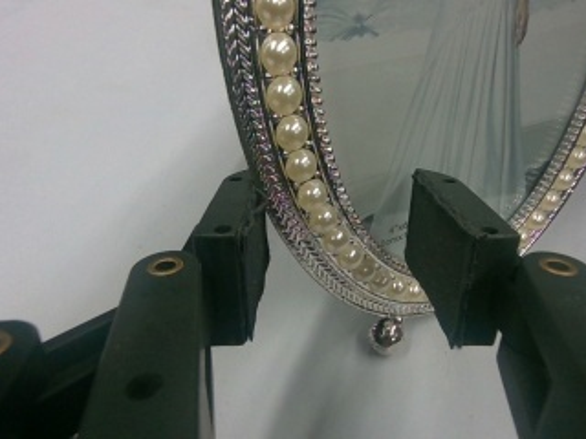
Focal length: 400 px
I need the depth offset of the spot at pixel x=191, y=57 relative to the spot at pixel x=374, y=116, please.
0.15 m
The spot at pixel x=61, y=85 — depth?
0.22 m
Does the gap between the lens and the spot at pixel x=226, y=156 exceed 0.5 m? (Y/N)
N
depth of the spot at pixel x=70, y=92
0.22 m
